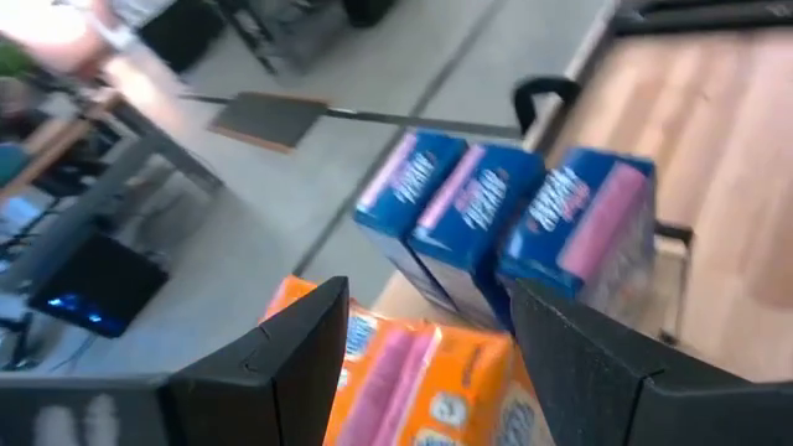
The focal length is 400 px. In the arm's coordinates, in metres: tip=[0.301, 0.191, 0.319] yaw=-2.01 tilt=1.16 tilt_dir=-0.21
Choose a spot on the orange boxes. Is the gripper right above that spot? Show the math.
Orange boxes: pixel (434, 390)
Going straight down, the gripper lands at: (503, 378)
Error right in the image ≈ -0.025 m
Error up in the image ≈ -0.003 m
Image right, in the arm's axes = (cos(yaw), sin(yaw)) = (cos(-2.01), sin(-2.01)) = (-0.425, -0.905)
Image up, in the arm's axes = (-sin(yaw), cos(yaw)) = (0.905, -0.425)
Move = error right · image right + error up · image up = -0.025 · (-0.425, -0.905) + (-0.003) · (0.905, -0.425) = (0.008, 0.024) m
Goal = tip + move = (0.301, 0.191) + (0.008, 0.024) = (0.309, 0.215) m
Distance to move = √(0.008² + 0.024²) = 0.025 m
Lined up (within 0.02 m)? 0.025 ≥ 0.02, so no
